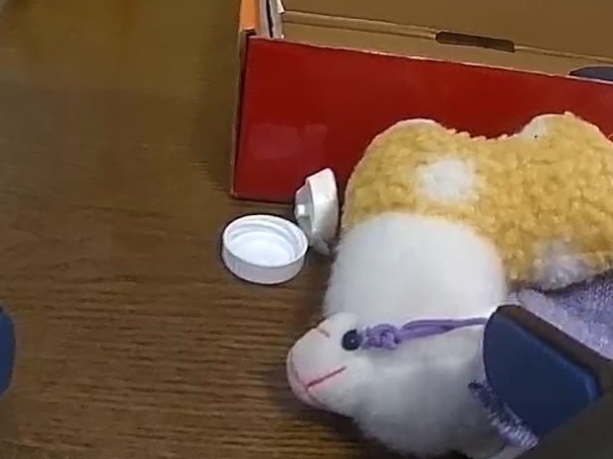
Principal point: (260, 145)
position of the plush toy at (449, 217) wrt camera, x right, y down, z forward, units cm? -> (5.9, 2.6, 21.3)
